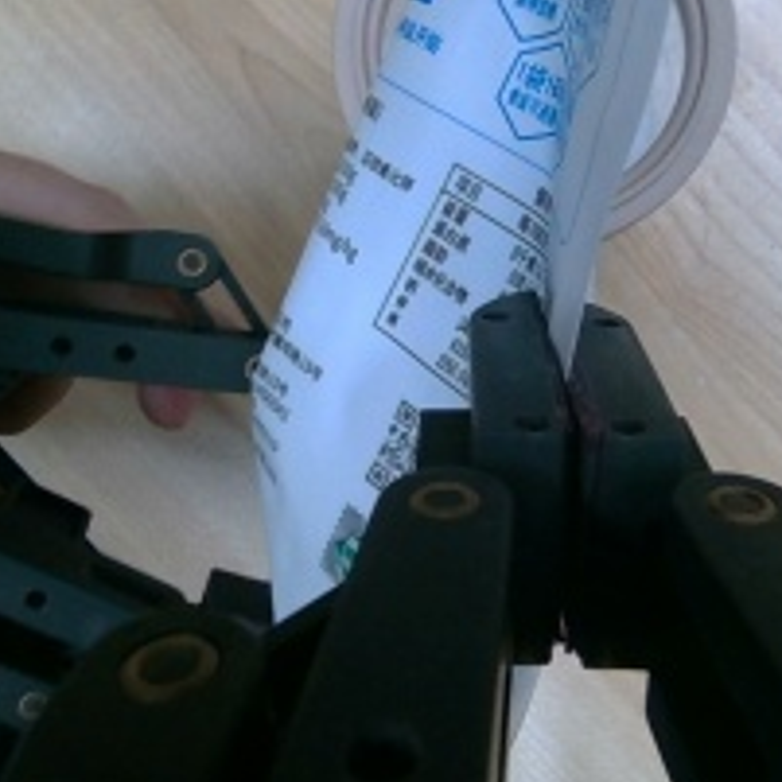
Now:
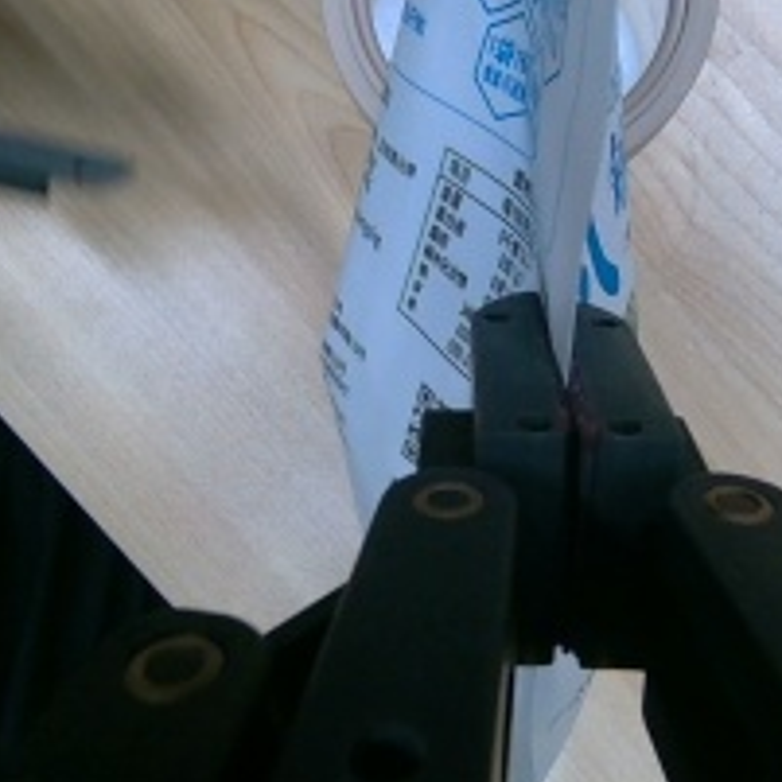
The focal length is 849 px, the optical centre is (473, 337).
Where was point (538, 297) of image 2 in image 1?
moved
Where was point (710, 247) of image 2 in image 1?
[721, 281]
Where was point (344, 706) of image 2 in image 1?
on the gripper
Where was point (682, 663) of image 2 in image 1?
on the gripper
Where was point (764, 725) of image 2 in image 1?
on the gripper
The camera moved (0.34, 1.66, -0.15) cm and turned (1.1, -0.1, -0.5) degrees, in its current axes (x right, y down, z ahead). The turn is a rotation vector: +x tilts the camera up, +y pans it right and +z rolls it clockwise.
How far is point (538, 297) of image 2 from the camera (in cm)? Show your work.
Same point in image 1: it moved, so can't triangulate
Depth by eye ≈ 12.2 cm
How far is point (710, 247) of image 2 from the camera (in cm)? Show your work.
Same point in image 1: (721, 281)
Lens distortion: small
Corrected for the turn = (721, 281) rotated by (-1.1, 0.1, 0.5) degrees = (723, 299)
Disparity in y = 299 - 247 = 52 px
Pixels from centre = 299 - 337 = -38 px
Depth = (focal length × move down - pixels from centre × move ahead) / disparity = (849 × 1.66 - (-38) × (-0.15)) / 52 = (1409.34 - 5.7) / 52 = 1403.64 / 52 = 27.0 cm
